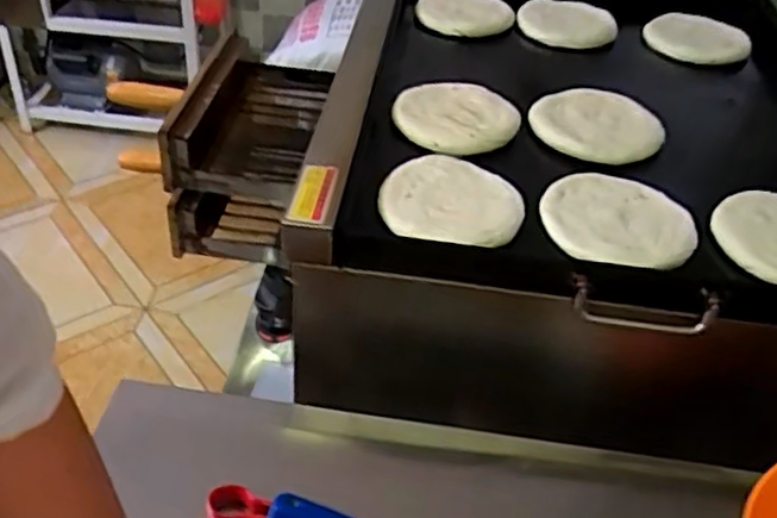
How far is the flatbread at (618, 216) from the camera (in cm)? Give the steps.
Opposite edges: (538, 210), (697, 231)
Real size ≈ 14.3 cm
Size in the image = √((697 - 538)² + (231 - 210)²) = 160 px
Focal length ≈ 740 px
Depth = focal length × real size / size in the image = 740 × 14.3 / 160 = 66.1 cm
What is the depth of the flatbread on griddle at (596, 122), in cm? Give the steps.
Opposite edges: (527, 113), (665, 139)
Real size ≈ 14.8 cm
Size in the image = √((665 - 527)² + (139 - 113)²) = 140 px
Depth = focal length × real size / size in the image = 740 × 14.8 / 140 = 78.2 cm
